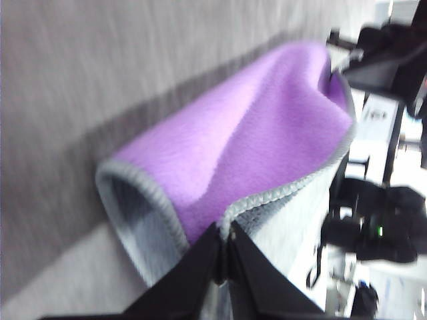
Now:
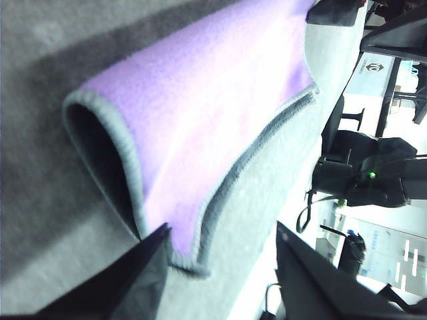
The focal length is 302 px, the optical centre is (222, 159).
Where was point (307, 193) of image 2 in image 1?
[316, 248]
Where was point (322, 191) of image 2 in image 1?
[332, 245]
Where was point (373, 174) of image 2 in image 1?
[381, 231]
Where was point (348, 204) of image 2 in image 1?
[358, 257]
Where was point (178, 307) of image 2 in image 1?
out of view
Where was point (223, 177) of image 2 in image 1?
hidden
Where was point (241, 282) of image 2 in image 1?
out of view
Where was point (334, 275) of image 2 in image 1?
on the gripper
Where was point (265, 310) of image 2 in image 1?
out of view
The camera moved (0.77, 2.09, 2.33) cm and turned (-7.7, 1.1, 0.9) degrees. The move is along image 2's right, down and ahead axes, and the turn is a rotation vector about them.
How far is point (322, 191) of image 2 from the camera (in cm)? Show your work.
Same point in image 1: (332, 245)
Lens distortion: small
With the camera's turn undone = (332, 245) rotated by (7.7, -1.1, -0.9) degrees = (323, 200)
Shift in y = 200 − 191 = 9 px, too small to triangulate
Depth by eye ≈ 57.9 cm
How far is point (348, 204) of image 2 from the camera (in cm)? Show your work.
Same point in image 1: (358, 257)
Lens distortion: small
With the camera's turn undone = (358, 257) rotated by (7.7, -1.1, -0.9) degrees = (348, 211)
Shift in y = 211 − 204 = 7 px, too small to triangulate
Depth by eye ≈ 56.3 cm
